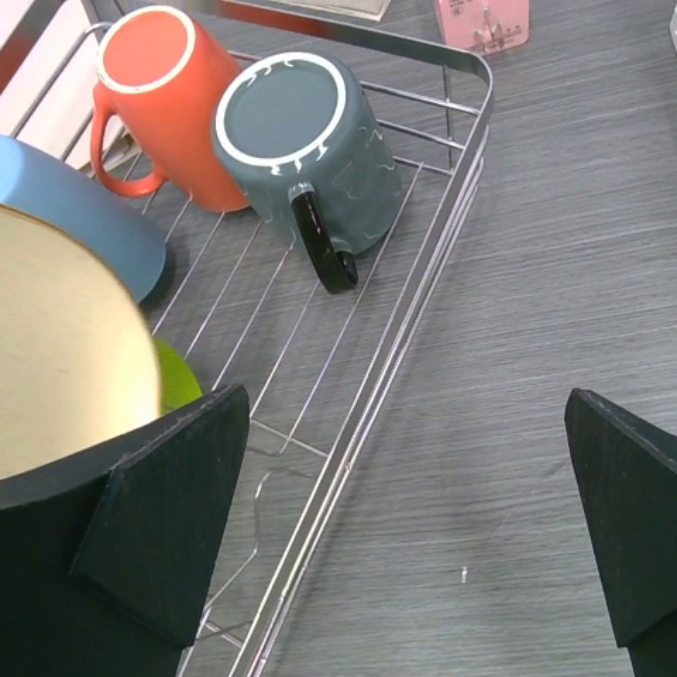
When adding a border on one side to centre the orange mug located at (164, 71), which side gets the border, right or left?
left
Should an alarm that triggers when the light blue mug located at (7, 172) is left of the gripper in the camera view stay silent?
no
To keep the orange mug located at (164, 71) from colliding with the dark grey mug located at (298, 140), which sideways direction in the image should it not be moved, left or right?
right
To line up the gripper with the dark grey mug located at (298, 140), which way, right or left, should the dark grey mug located at (298, 140) be moved in the camera's view?
right
